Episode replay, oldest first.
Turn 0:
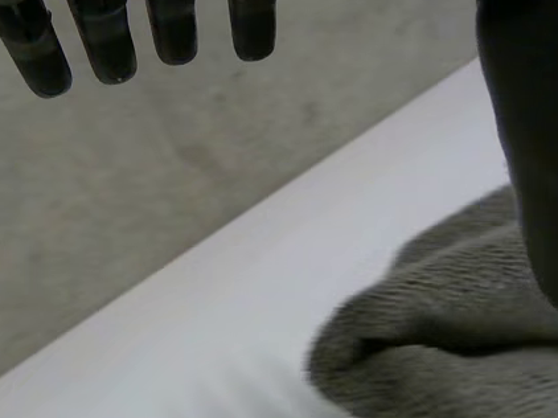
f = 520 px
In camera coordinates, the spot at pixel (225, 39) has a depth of 70 cm.
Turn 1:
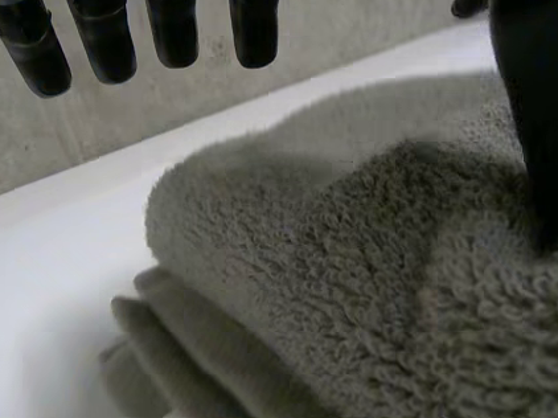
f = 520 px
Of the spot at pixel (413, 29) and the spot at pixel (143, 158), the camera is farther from the spot at pixel (413, 29).
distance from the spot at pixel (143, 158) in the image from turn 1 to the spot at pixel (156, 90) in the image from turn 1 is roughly 8 cm
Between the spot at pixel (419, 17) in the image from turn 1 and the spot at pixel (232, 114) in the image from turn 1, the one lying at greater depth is the spot at pixel (419, 17) in the image from turn 1.
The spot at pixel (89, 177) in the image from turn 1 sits 61 cm from the camera.
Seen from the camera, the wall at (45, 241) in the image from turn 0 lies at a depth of 63 cm.
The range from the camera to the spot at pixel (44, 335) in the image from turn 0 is 63 cm.
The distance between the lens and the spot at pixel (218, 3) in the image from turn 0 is 69 cm.
